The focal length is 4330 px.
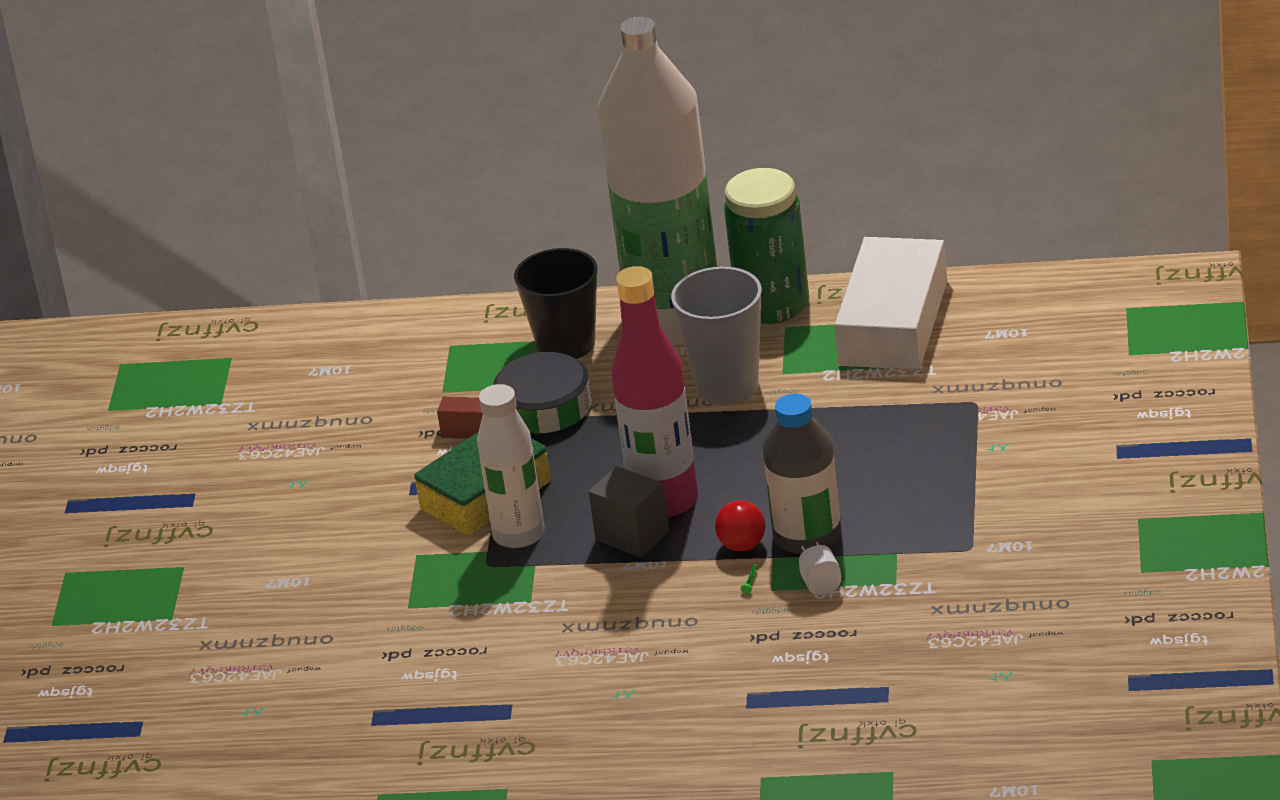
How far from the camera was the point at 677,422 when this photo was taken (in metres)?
3.66

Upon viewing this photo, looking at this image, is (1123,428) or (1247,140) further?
(1247,140)

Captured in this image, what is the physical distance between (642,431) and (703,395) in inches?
7.52

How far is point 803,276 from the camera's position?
3.91 metres

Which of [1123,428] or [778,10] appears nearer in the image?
[1123,428]

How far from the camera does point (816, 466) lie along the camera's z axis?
11.805 ft

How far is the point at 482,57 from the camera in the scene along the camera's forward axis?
19.511ft

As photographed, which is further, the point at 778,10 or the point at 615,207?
the point at 778,10

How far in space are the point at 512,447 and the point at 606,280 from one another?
184.9cm

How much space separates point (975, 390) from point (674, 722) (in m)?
0.49

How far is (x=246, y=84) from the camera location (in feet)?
19.55

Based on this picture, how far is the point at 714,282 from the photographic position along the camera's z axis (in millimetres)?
3831

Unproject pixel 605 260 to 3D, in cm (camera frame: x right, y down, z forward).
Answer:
(-4.4, -17.8, 551.3)

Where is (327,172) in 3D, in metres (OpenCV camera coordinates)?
(-0.368, -0.268, 5.102)

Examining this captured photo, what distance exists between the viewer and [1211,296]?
3884mm

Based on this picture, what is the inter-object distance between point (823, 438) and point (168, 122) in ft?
8.09

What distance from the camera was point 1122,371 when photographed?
3808 millimetres
